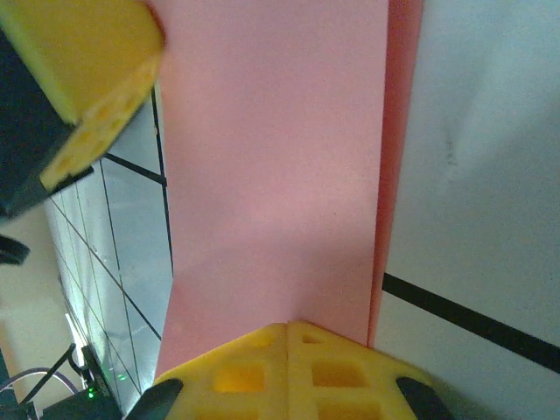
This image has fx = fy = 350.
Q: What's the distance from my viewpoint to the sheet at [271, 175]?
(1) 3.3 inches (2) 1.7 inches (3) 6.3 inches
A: 1
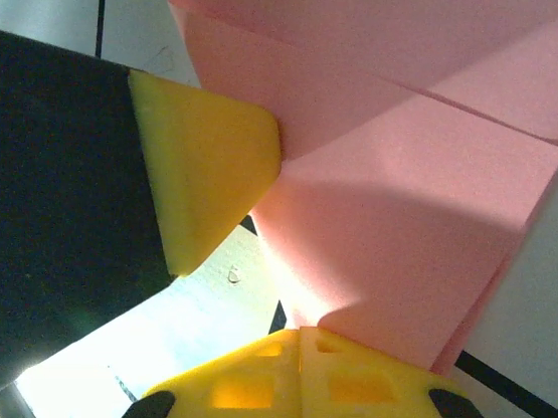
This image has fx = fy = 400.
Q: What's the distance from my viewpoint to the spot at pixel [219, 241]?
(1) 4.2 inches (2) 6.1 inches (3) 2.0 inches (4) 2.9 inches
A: 4
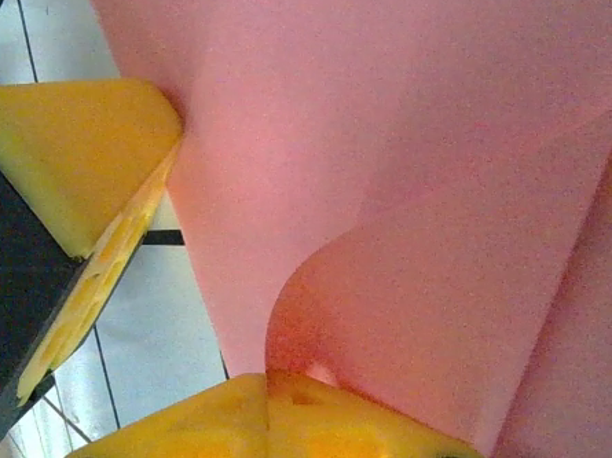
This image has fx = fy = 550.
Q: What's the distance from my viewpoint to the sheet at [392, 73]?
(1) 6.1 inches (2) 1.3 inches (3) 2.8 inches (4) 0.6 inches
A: 3
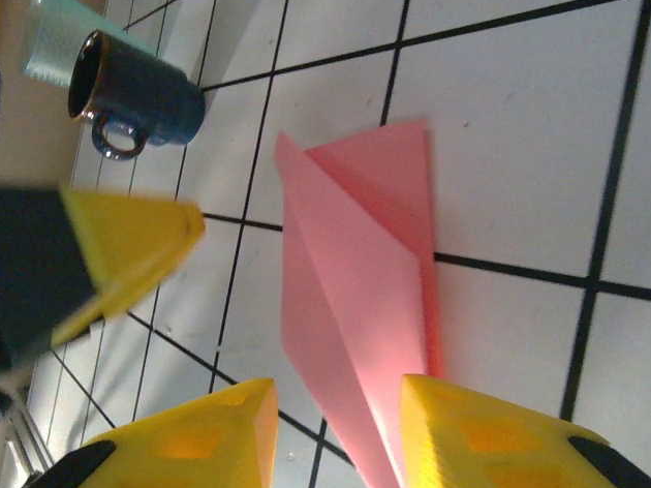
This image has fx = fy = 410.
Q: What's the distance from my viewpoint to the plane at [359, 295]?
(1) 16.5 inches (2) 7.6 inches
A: 2
